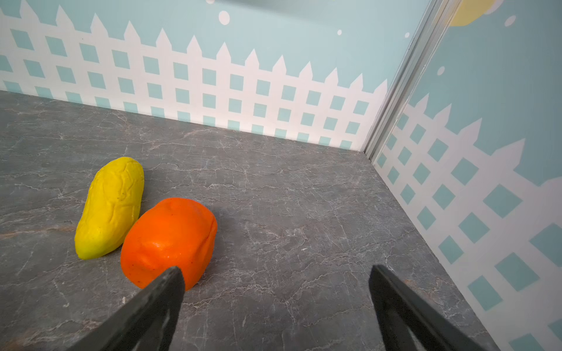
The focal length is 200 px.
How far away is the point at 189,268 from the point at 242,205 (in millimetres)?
131

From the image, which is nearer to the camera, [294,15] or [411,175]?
[294,15]

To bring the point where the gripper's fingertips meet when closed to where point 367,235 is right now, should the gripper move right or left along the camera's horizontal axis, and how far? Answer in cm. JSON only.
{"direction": "right", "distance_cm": 13.3}

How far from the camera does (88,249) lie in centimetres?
17.6

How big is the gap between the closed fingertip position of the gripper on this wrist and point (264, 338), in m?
0.118

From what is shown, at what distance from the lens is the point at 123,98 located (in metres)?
0.455

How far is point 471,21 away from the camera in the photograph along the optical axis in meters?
0.322

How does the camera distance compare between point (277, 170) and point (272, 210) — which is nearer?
point (272, 210)

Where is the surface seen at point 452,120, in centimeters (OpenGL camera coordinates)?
(30.0, 7.6, -33.4)

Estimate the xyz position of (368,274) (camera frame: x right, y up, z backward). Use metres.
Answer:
(0.111, -0.121, -0.237)

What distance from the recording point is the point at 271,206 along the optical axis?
0.294 metres

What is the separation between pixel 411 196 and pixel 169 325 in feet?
1.492

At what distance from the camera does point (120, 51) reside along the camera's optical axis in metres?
0.405

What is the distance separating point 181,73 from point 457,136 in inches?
21.21

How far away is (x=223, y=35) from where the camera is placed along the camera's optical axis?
0.396 metres

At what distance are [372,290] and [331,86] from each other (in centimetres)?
43.9

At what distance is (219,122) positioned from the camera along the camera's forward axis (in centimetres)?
49.4

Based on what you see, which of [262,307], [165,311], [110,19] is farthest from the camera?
[110,19]

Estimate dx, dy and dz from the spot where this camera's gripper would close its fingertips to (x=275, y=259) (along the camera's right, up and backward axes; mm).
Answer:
(0, -50, -135)

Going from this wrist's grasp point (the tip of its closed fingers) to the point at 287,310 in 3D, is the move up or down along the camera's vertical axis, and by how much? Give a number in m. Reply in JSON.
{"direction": "down", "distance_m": 0.080}

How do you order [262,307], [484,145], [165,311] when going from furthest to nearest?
[484,145] → [262,307] → [165,311]

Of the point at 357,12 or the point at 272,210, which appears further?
the point at 357,12

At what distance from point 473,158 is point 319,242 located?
0.865 feet

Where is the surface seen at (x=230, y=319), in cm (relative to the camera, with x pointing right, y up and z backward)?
(-4.1, -12.9, -17.7)

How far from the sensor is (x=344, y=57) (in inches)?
16.60

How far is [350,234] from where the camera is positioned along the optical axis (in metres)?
0.282

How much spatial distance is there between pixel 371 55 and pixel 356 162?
0.218 m
